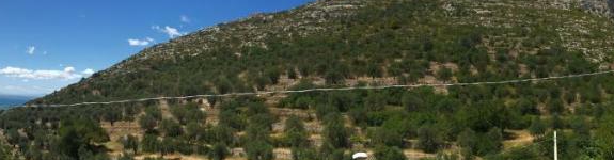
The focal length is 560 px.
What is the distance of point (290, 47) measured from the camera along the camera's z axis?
35.5 metres

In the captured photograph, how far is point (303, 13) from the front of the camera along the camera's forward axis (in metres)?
42.6

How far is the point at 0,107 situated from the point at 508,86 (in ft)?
80.1

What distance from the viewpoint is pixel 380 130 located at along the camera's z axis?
26.0 metres

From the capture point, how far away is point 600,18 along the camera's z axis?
3781 cm

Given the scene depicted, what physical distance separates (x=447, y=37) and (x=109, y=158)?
20831 millimetres

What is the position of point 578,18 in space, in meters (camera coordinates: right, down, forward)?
(17.25, -3.94, 37.37)

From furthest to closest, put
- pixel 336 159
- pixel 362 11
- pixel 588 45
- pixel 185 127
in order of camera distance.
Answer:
pixel 362 11, pixel 588 45, pixel 185 127, pixel 336 159

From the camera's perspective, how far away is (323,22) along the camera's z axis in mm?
39516

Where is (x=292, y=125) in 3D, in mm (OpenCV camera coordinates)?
(-792, 2181, 26925)

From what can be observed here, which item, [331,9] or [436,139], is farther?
[331,9]

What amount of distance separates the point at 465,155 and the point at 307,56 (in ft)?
44.7

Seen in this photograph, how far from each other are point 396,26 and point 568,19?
1076 centimetres

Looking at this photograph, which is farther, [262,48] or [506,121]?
[262,48]

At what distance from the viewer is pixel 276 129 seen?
27.6 meters

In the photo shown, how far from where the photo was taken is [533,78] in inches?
1177

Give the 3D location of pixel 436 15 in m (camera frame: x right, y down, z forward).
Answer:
(8.60, -4.37, 38.61)

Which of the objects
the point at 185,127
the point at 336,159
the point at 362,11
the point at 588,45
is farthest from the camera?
the point at 362,11

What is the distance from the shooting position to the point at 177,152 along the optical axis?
85.9 ft

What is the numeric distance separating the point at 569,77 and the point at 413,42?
357 inches

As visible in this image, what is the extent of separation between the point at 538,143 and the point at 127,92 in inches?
811

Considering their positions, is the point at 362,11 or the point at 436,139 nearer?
the point at 436,139

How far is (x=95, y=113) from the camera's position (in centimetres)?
2891
